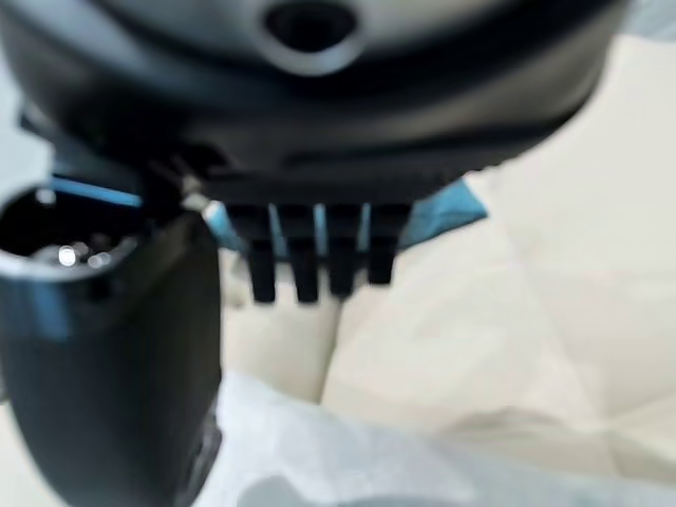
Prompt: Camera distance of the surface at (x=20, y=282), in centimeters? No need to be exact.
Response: 5 cm

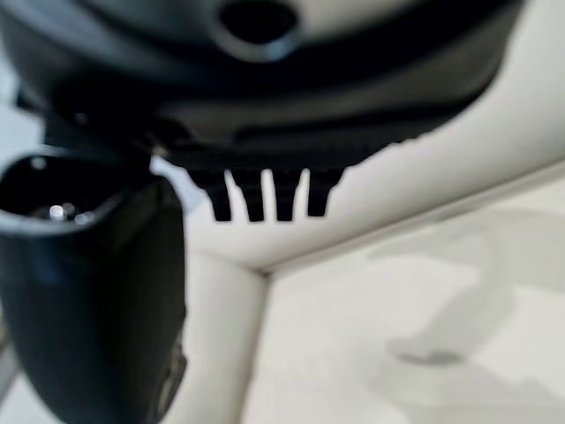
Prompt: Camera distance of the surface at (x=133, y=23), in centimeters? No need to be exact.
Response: 4 cm

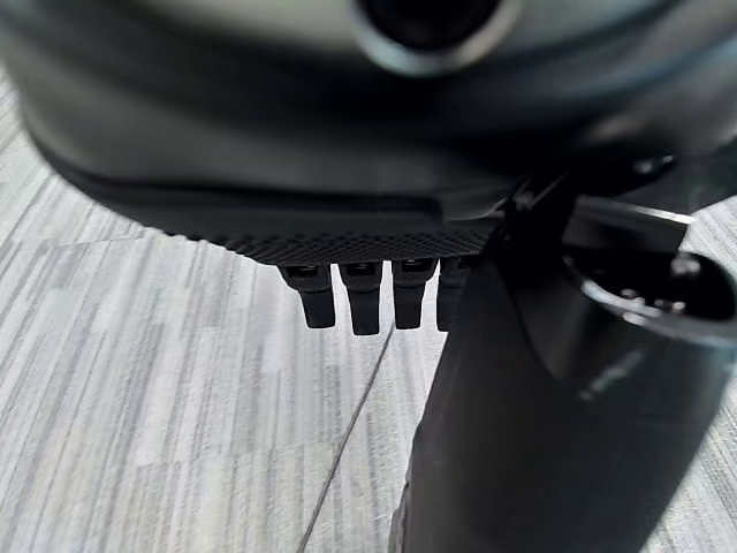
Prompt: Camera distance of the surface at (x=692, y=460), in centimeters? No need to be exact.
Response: 6 cm

